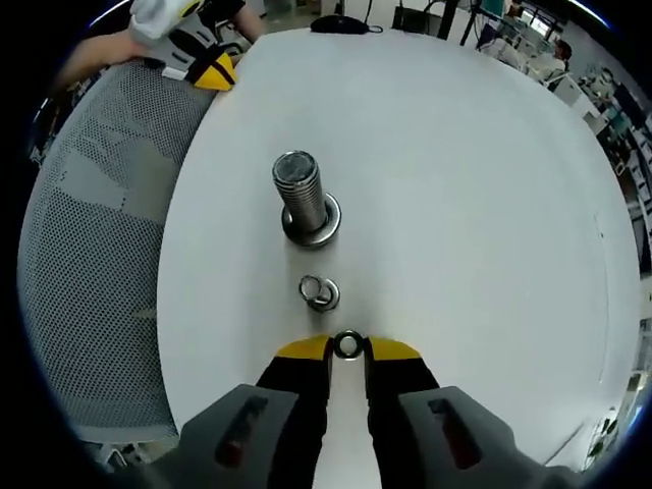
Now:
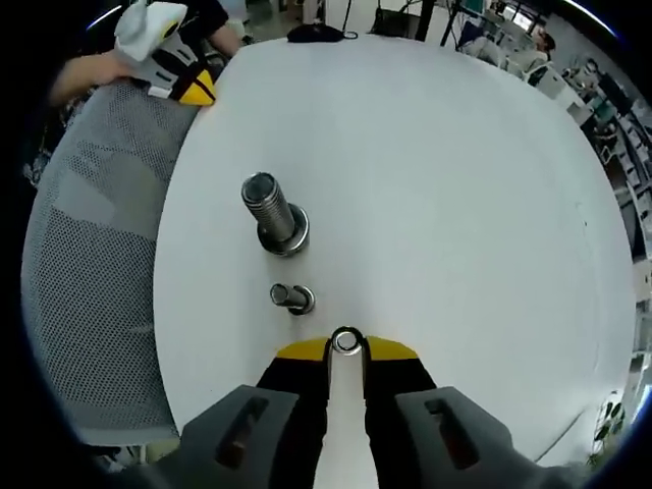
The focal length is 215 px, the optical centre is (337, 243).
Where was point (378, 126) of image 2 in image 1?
[405, 121]
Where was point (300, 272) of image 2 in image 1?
[325, 266]
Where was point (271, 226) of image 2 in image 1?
[301, 214]
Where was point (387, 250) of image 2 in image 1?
[416, 247]
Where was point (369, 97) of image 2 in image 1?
[395, 91]
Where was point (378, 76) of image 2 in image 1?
[402, 72]
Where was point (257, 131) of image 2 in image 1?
[279, 117]
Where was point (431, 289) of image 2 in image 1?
[457, 291]
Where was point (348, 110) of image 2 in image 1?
[375, 102]
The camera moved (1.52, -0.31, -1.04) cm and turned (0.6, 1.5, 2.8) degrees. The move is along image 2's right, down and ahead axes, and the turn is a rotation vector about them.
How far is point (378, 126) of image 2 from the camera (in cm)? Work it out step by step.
Match in image 1: (405, 121)
Lens distortion: too large to triangulate
Depth by eye ~ 19.6 cm
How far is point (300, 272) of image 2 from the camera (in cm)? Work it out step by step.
Match in image 1: (325, 266)
Lens distortion: small
Without the rotation = (325, 266) rotated by (-0.6, -1.5, -2.8) degrees = (321, 269)
Shift in x = 321 - 300 = 21 px
Pixels from centre = 321 - 337 = -16 px
Depth = (focal length * move right - pixels from centre * move ahead) / shift = (215 * 1.52 - (-16) * (-1.04)) / 21 = (326.8 - 16.64) / 21 = 310.16 / 21 = 14.8 cm
